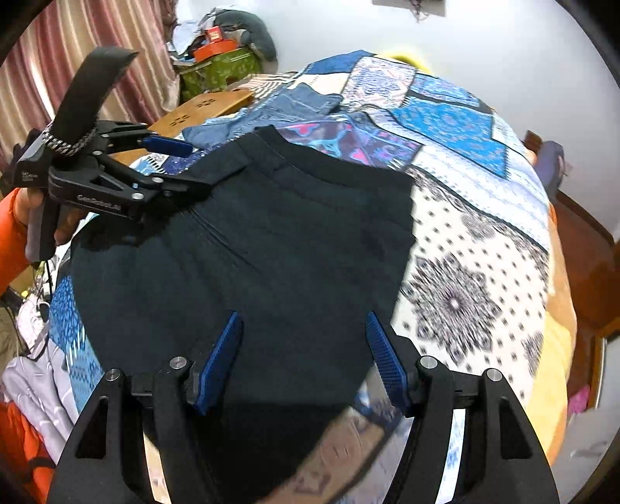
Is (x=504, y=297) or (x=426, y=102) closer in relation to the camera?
(x=504, y=297)

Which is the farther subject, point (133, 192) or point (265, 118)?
point (265, 118)

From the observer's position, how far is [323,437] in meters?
0.104

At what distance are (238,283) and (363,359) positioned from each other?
8.7cm

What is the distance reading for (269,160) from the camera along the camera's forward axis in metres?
0.197

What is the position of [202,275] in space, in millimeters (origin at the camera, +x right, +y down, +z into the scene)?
(-65, 11, 146)

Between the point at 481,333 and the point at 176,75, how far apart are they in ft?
6.537

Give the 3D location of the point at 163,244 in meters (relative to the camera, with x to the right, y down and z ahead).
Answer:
(-0.105, -0.010, 0.158)

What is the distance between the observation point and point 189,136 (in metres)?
0.414

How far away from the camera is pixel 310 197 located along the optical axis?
179 millimetres

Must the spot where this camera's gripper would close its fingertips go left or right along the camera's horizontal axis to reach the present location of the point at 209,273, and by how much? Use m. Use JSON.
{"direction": "left", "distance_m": 0.062}

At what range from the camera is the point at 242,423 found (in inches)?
3.97

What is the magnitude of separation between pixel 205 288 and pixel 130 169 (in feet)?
0.336

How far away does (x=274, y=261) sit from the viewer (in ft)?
0.497

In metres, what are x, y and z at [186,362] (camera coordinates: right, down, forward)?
(-0.040, 0.036, 0.070)

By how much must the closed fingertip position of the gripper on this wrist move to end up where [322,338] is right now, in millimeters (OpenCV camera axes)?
(10, 9, 0)

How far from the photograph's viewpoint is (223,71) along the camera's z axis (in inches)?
43.71

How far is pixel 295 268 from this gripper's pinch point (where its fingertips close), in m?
0.036

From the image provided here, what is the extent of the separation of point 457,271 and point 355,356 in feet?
0.465

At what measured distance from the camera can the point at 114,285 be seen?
135mm

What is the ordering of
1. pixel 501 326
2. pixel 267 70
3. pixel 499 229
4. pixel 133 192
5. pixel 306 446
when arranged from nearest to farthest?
pixel 306 446
pixel 133 192
pixel 501 326
pixel 499 229
pixel 267 70

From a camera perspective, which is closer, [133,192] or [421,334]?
[133,192]

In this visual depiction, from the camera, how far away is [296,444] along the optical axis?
9.9 centimetres

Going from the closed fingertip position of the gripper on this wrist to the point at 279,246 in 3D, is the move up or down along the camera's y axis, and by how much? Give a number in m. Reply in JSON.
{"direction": "up", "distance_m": 0.044}

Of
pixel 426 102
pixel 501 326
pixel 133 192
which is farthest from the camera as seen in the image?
pixel 426 102

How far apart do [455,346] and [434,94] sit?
61.3 centimetres

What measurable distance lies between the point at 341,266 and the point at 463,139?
374 millimetres
